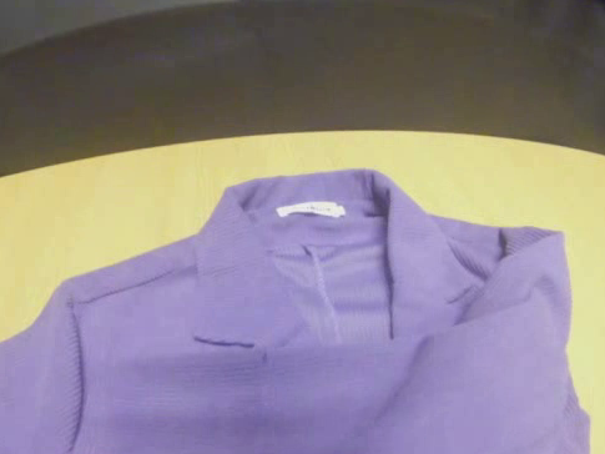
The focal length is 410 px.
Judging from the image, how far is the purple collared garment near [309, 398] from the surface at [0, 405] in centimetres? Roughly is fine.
19 cm
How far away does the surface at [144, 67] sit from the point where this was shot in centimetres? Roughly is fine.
37 cm
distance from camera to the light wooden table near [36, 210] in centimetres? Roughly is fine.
35 cm
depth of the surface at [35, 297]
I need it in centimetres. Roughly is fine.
26 cm
